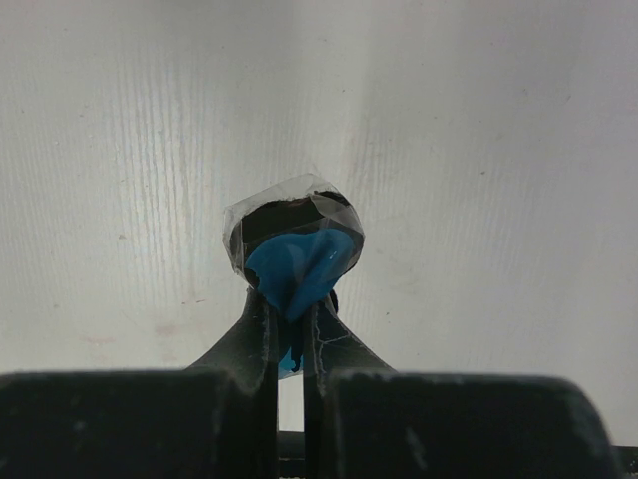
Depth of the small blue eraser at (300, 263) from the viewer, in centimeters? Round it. 11
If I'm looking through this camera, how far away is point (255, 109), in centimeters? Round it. 25
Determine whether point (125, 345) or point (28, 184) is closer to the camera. point (28, 184)
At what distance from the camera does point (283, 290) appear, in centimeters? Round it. 12
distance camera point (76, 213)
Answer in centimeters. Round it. 26
